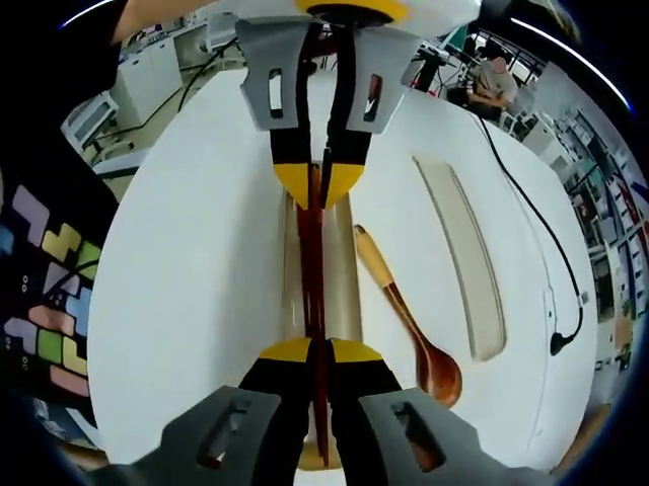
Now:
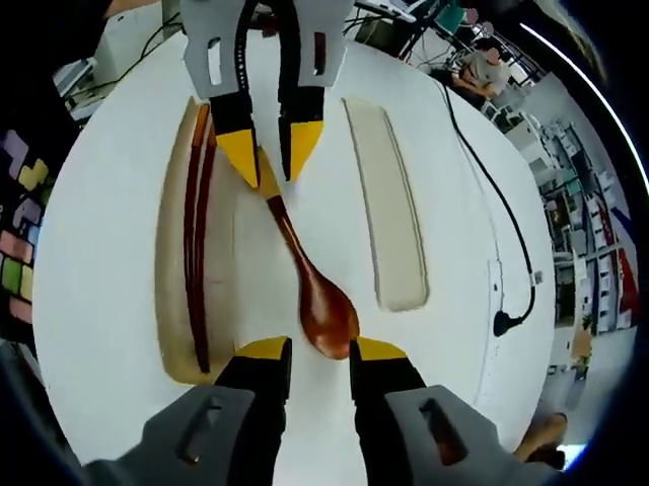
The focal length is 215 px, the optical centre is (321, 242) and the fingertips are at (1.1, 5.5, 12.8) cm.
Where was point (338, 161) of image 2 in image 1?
[428, 230]
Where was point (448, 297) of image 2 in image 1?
[520, 337]
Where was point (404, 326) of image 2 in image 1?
[491, 372]
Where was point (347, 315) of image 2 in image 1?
[454, 373]
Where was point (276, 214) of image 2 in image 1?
[390, 297]
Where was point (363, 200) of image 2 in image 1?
[452, 261]
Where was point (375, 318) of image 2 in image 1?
[470, 370]
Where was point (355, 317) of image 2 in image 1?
[459, 375]
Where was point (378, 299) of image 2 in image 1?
[473, 352]
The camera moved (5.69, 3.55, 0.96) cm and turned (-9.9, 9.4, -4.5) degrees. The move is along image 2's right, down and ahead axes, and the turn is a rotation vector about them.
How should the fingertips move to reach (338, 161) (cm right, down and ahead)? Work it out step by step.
In image 1: (428, 230)
Lens distortion: too large to triangulate
Depth by eye ≈ 18.7 cm
Right of the camera ≈ 1.6 cm
Down from the camera ≈ -7.5 cm
From the fingertips = (right, down, depth) - fingertips = (1.6, -7.5, 18.7) - (1.1, 5.5, 12.8) = (0.5, -13.0, 5.9) cm
Between the fingers? no
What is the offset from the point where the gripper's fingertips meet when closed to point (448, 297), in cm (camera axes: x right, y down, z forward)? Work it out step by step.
In image 1: (520, 337)
Lens distortion: too large to triangulate
Depth by eye ≈ 18.9 cm
Right of the camera ≈ 13.2 cm
Down from the camera ≈ 5.7 cm
From the fingertips = (right, down, depth) - fingertips = (13.2, 5.7, 18.9) - (1.1, 5.5, 12.8) = (12.1, 0.2, 6.1) cm
Between the fingers? no
